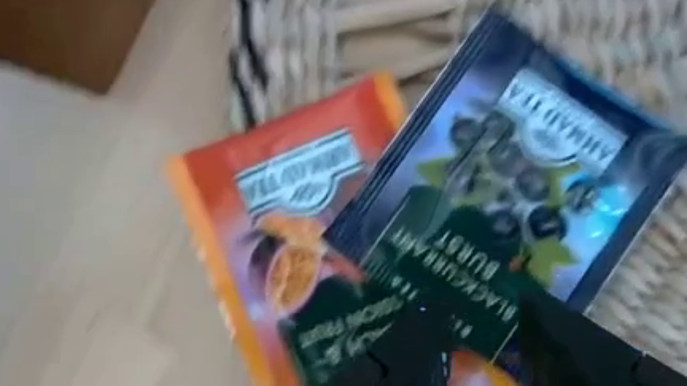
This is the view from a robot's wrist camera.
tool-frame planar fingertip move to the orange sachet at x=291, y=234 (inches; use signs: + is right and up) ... (-1.8, +0.2)
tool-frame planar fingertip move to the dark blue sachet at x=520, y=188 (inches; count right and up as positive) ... (+0.6, +0.7)
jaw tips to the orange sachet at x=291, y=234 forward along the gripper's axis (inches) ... 1.2
